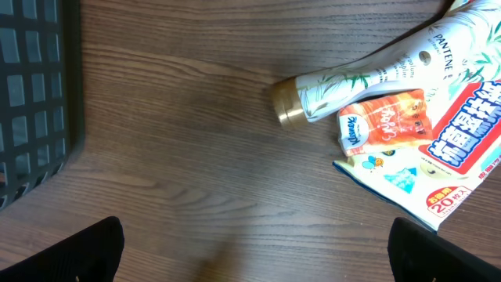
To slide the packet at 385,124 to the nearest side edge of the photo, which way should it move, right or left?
right
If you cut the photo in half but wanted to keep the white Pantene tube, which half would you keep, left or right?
right
